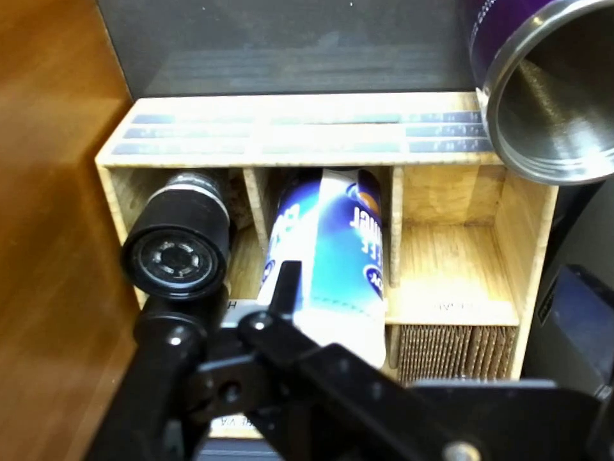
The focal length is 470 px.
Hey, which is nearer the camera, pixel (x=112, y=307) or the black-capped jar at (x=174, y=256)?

black-capped jar at (x=174, y=256)

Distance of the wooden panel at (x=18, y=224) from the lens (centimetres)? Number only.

26.1

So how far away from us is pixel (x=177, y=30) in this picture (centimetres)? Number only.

34.0

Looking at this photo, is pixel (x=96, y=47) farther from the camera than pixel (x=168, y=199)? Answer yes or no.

yes

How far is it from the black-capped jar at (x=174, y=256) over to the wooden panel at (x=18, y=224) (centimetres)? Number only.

7.9

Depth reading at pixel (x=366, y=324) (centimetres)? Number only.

24.8

